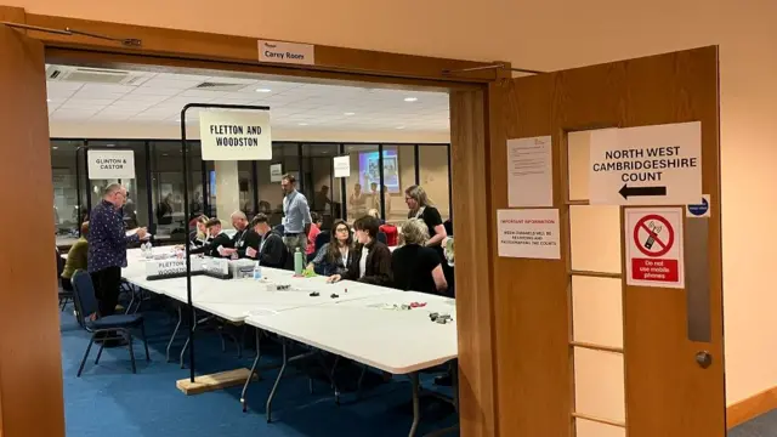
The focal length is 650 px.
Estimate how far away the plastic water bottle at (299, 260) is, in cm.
591.6
